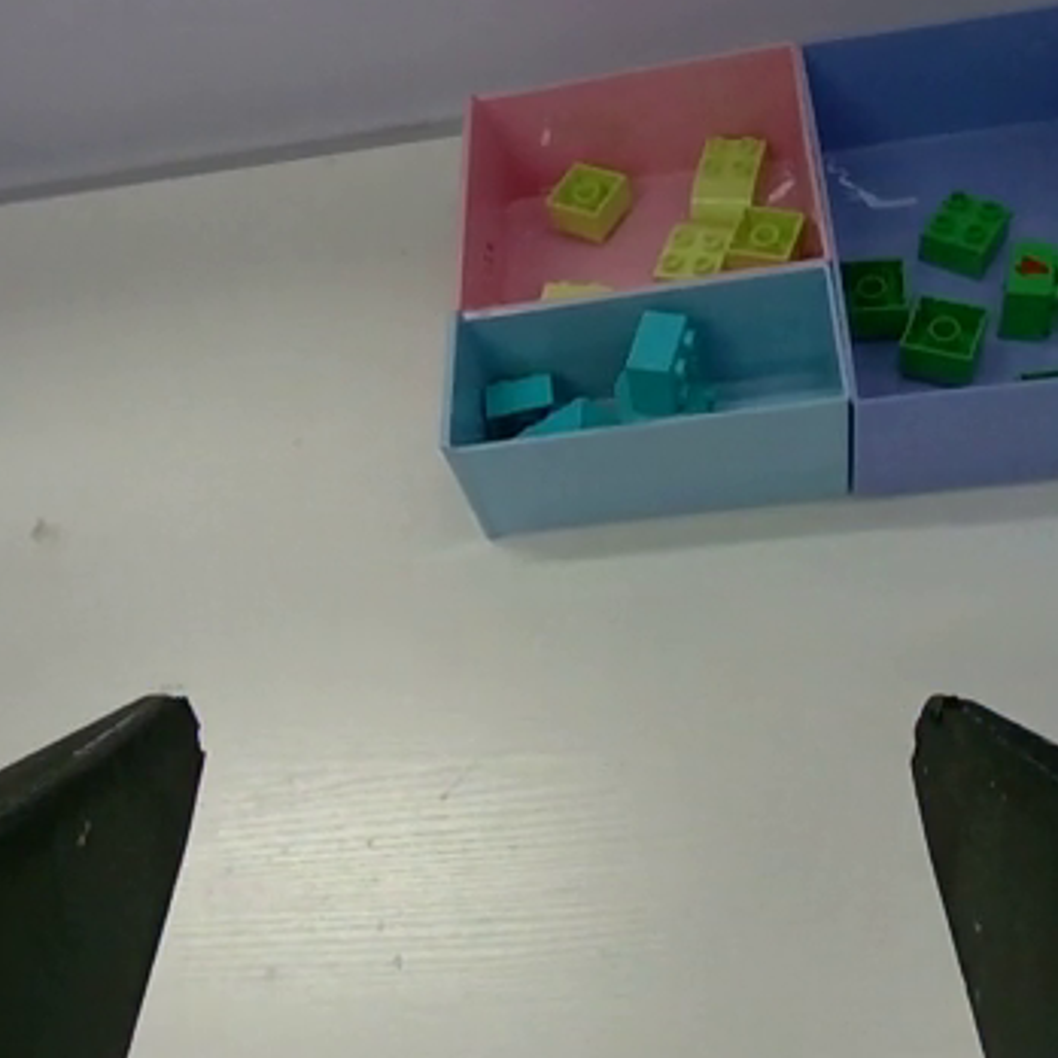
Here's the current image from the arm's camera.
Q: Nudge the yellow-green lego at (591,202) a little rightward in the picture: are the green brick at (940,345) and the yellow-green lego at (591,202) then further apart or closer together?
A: Closer together.
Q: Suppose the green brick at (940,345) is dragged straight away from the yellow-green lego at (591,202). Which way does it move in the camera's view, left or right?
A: Right.
